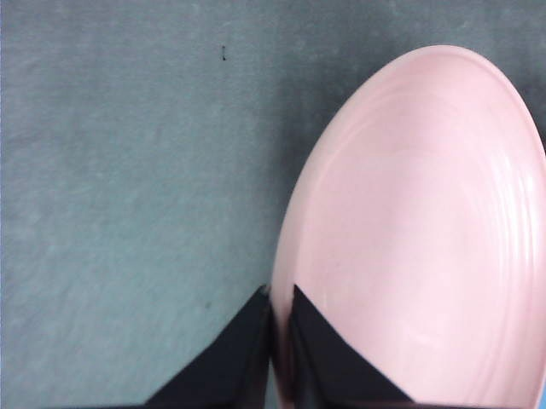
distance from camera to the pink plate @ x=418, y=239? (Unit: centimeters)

Roughly 19.1 centimeters.

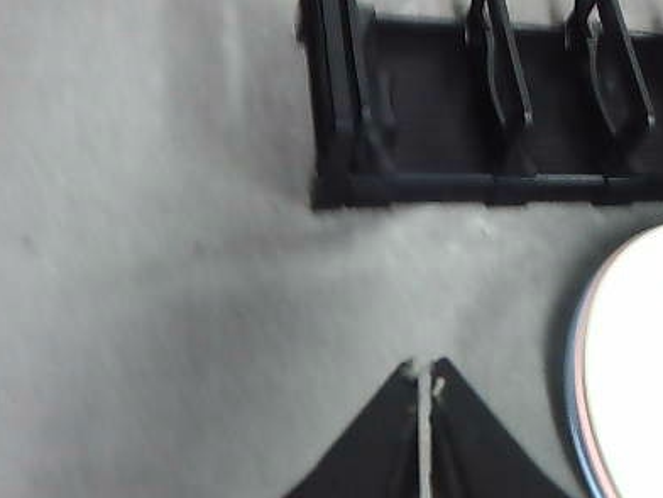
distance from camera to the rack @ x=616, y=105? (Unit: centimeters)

Roughly 41.6 centimeters.

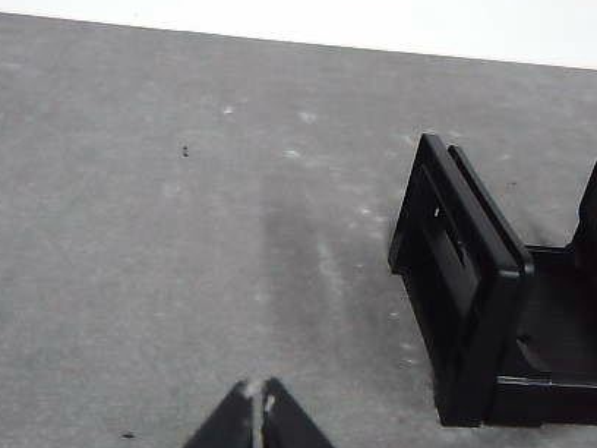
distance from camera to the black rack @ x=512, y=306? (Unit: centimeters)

Roughly 24.7 centimeters.

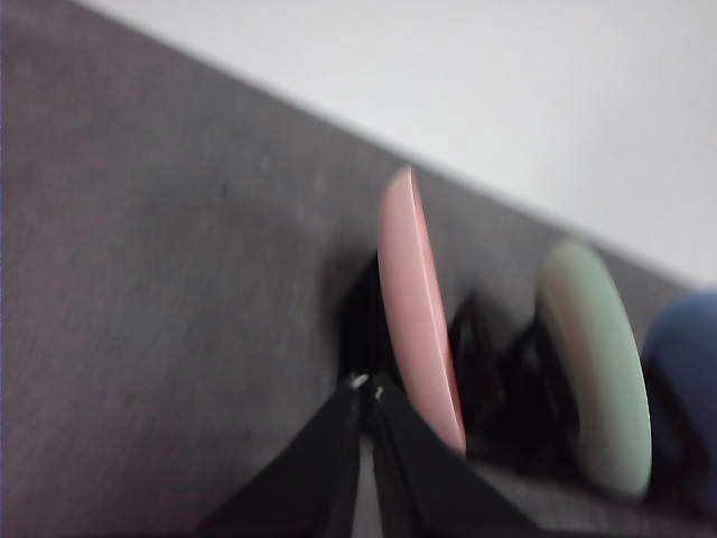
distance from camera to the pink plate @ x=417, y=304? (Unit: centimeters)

Roughly 26.1 centimeters.

